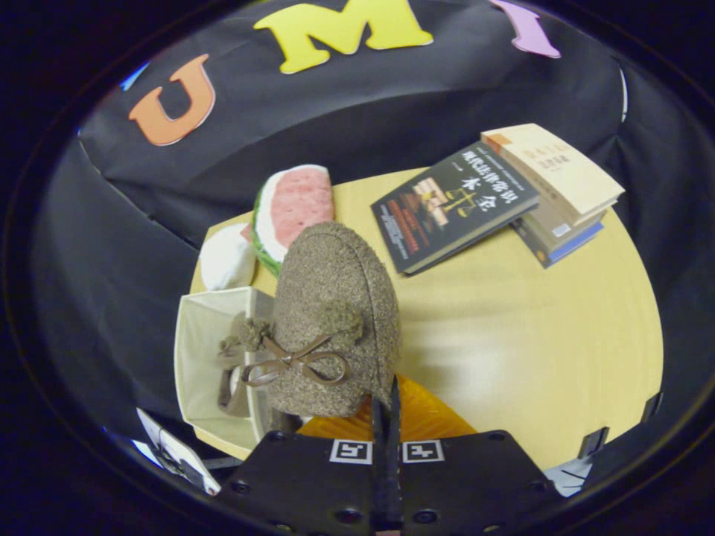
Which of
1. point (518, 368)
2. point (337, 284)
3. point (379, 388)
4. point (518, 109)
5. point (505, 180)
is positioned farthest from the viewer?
point (518, 109)

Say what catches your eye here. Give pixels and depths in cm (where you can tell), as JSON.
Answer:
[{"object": "open storage box", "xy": [203, 358], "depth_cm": 34.1}, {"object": "watermelon cushion", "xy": [293, 205], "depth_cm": 40.8}, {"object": "round bench", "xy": [506, 336], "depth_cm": 30.3}, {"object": "books", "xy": [498, 197], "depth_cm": 30.6}, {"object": "fuzzy shoe", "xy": [335, 319]}]

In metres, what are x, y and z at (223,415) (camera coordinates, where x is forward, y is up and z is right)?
(0.313, -0.314, -0.274)

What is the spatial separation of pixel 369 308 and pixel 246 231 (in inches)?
18.67

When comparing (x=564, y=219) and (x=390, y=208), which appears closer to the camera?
(x=564, y=219)

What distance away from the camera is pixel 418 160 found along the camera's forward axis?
606 mm

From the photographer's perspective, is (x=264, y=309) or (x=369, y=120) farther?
(x=369, y=120)

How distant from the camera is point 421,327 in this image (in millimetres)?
363

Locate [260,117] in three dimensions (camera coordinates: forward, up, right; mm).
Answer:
(444, 428, -265)

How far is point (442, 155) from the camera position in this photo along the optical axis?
586mm

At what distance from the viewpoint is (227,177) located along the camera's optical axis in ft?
2.003

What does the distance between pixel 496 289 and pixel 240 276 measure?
0.516 meters

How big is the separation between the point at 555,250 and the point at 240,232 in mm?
618

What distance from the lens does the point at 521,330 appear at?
0.297m

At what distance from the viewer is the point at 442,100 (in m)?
0.413

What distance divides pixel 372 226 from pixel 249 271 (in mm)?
302

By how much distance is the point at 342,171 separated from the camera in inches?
25.35

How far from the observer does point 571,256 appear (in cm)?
30.9
